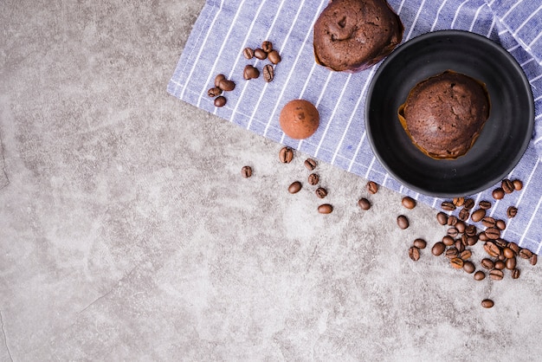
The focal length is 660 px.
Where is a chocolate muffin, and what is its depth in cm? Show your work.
Pixel: (445, 114)
Edge pixels: (413, 142), (482, 83)
Span in the image = sqrt((482 - 413)**2 + (142 - 83)**2) = 91 px
Real span ~ 7.5 cm
Distance = focal length * real span / span in the image = 660 * 7.5 / 91 = 54.4 cm
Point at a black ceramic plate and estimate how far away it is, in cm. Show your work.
Pixel: (493, 132)
Edge pixels: (365, 117), (533, 108)
Span in the image = sqrt((533 - 365)**2 + (117 - 108)**2) = 168 px
Real span ~ 14.6 cm
Distance = focal length * real span / span in the image = 660 * 14.6 / 168 = 57.4 cm
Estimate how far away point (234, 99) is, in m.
0.62
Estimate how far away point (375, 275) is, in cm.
64.3
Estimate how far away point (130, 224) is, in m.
0.66
